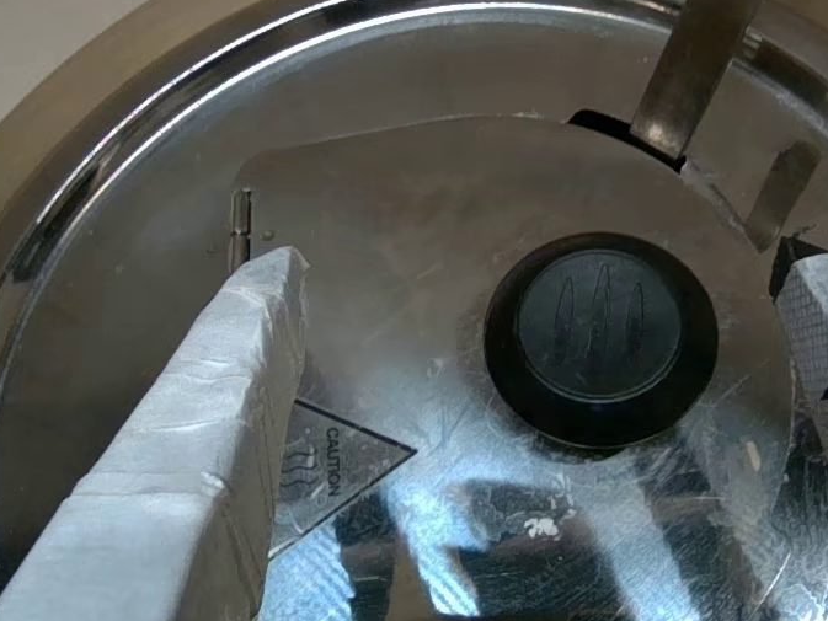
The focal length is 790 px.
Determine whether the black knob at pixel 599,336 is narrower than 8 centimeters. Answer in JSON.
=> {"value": true}
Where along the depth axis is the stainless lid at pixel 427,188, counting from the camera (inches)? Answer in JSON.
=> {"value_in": 6.8}
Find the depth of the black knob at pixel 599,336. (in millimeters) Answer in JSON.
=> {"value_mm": 148}
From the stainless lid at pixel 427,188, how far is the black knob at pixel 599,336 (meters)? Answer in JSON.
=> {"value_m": 0.052}
